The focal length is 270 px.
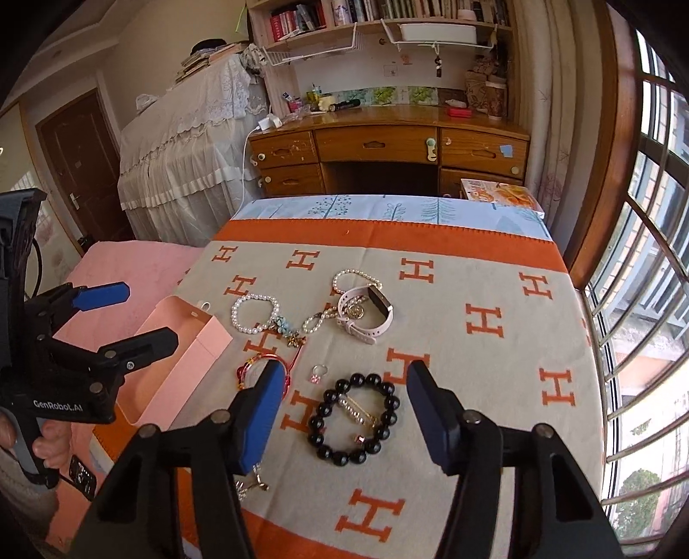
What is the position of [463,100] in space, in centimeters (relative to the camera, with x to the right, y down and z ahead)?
(60.3, -100.2, 97.0)

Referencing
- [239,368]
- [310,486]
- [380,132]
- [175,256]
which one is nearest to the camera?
[310,486]

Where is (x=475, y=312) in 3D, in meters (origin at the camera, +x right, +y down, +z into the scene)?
(0.155, 0.019, 0.288)

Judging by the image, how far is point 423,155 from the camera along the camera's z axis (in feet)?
2.782

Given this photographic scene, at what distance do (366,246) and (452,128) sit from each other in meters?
0.691

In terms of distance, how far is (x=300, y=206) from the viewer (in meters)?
0.533

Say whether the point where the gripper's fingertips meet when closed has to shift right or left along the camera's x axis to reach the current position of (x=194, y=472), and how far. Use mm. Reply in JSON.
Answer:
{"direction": "left", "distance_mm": 41}

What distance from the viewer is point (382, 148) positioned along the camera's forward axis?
0.886m

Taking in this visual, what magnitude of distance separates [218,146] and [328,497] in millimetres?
1358

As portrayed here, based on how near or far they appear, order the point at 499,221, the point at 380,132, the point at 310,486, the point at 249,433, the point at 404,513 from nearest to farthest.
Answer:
the point at 249,433
the point at 404,513
the point at 310,486
the point at 499,221
the point at 380,132

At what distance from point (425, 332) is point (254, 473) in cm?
23.5

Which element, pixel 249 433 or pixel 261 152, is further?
pixel 261 152

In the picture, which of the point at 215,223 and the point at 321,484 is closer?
the point at 321,484

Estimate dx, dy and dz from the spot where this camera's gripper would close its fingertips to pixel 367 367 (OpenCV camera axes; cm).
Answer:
(2.1, 3.7, 13.9)

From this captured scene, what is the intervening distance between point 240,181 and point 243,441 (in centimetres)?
136.3

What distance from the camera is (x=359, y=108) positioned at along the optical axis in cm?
109.3

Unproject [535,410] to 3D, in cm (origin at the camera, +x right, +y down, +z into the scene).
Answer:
(19.1, 11.4, 19.5)

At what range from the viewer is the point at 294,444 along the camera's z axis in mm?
221

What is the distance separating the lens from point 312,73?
1097mm

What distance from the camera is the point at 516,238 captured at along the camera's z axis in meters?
0.363

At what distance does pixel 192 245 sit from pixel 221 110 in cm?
89.7

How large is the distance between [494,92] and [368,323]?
3.536ft

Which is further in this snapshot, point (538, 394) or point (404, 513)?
point (538, 394)

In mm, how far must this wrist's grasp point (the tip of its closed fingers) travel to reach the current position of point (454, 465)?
76

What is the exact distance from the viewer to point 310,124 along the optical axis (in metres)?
0.912

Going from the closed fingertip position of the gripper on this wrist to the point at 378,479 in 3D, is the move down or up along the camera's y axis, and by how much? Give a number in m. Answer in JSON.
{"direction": "down", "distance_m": 0.123}

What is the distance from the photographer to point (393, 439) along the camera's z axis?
212 millimetres
